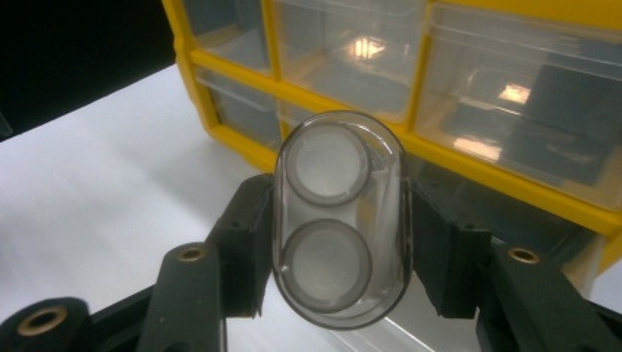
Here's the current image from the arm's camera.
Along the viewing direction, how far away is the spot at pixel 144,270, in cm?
It's about 28.9 centimetres away.
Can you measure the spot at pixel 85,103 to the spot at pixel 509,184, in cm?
About 57.4 centimetres, straight-line.
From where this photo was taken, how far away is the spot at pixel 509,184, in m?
It's 0.184 metres away.
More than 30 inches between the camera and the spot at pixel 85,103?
no
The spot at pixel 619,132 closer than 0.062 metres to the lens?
no
